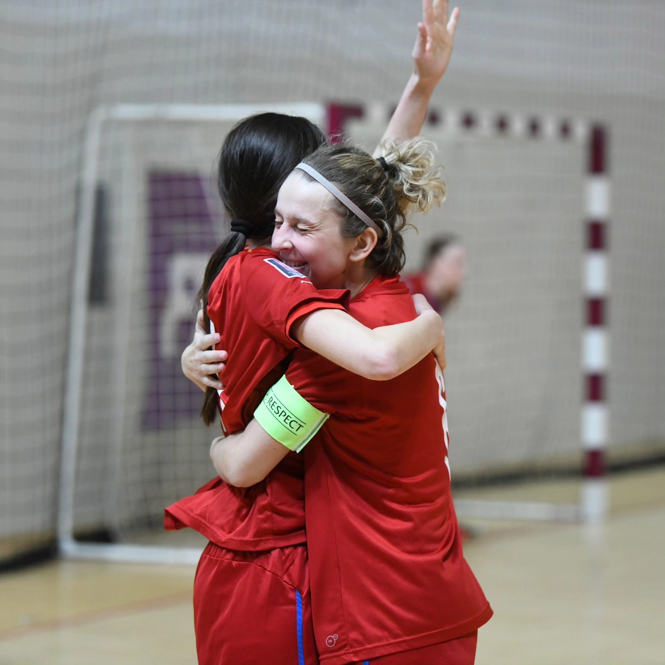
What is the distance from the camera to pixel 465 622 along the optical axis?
10.3 feet

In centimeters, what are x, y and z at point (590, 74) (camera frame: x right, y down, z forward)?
(173, -173, 1343)

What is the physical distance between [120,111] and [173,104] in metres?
1.12

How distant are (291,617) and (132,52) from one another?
24.2 feet

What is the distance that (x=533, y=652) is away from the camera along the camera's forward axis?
6.55 metres

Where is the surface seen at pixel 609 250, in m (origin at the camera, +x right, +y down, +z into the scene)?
(1.94, -0.58, 14.01)

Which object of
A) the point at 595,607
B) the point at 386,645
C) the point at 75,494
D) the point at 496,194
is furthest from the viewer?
the point at 496,194

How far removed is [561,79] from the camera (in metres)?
13.2

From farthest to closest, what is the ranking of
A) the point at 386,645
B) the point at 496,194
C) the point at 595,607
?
the point at 496,194 > the point at 595,607 > the point at 386,645

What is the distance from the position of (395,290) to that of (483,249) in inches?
378

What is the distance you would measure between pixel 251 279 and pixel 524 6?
32.7ft

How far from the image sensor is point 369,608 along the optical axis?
3.03 metres

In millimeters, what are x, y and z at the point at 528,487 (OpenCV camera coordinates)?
(1251, 994, 12812)

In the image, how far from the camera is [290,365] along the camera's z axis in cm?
307

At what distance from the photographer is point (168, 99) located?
34.3 ft

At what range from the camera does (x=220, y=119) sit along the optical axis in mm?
8984

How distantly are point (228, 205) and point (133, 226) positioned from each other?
6.49 meters

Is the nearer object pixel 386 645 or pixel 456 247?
pixel 386 645

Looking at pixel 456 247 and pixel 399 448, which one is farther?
pixel 456 247

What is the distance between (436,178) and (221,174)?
362mm

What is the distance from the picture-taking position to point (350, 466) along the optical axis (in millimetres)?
3127

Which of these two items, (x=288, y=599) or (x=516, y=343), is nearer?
(x=288, y=599)

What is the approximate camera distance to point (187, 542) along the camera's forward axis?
31.6 ft
